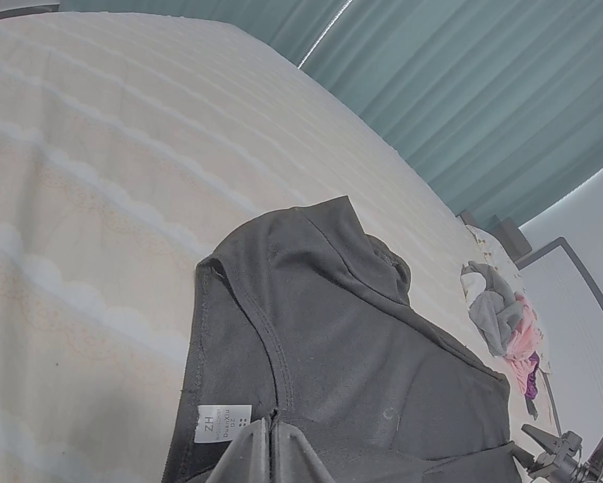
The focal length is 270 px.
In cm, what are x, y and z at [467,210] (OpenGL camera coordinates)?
(110.2, 23.2, -169.3)

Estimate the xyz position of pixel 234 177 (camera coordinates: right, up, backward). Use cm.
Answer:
(-6.6, 6.6, -26.9)

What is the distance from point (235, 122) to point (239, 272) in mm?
246

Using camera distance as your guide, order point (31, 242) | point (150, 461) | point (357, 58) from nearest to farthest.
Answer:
point (150, 461) < point (31, 242) < point (357, 58)

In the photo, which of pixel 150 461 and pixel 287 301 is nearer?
pixel 150 461

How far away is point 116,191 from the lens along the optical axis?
17.0 cm

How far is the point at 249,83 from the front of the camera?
50.9cm

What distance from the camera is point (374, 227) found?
422mm

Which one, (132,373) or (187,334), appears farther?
(187,334)

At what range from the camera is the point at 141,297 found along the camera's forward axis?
5.45 inches

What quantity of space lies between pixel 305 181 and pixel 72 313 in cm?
30.7

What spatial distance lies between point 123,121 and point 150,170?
0.074 m

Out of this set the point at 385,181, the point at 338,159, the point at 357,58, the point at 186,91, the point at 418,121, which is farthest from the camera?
the point at 418,121

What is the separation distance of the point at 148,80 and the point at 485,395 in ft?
2.233

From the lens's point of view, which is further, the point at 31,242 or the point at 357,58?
the point at 357,58

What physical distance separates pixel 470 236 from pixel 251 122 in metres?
1.293

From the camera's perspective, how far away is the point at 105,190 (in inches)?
6.46

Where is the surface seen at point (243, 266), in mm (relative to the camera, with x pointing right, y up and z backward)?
(-43, -18, -197)

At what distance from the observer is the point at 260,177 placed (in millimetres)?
300

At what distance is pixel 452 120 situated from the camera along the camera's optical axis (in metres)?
1.361

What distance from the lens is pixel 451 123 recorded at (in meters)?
1.373

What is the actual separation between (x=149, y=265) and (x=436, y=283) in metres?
0.485

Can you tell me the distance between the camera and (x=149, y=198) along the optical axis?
18.5cm
